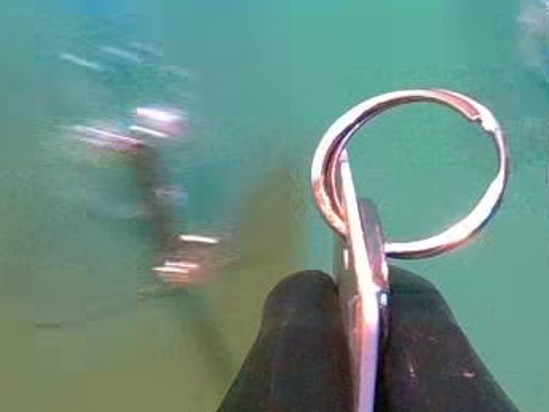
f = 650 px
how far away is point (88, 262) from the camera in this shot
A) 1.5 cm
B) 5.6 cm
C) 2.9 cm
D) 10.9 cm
D
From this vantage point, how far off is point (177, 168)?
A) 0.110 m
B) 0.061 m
A
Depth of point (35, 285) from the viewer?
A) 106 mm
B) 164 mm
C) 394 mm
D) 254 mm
A
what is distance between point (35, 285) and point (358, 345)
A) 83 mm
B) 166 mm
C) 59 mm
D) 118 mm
C
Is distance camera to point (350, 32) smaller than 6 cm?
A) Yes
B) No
B
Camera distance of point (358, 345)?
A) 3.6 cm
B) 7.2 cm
B
